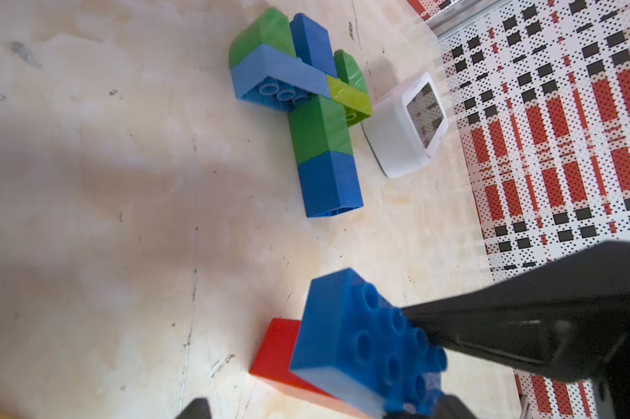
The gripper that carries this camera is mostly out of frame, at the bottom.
Question: Whether the red brick at (275, 351) is to the gripper's right. Return a boolean.
Answer: false

Question: In the direction the fingers point, how far is the red brick at (275, 351) ahead of the jaws (m)? Leave out the unit.
Answer: 0.072

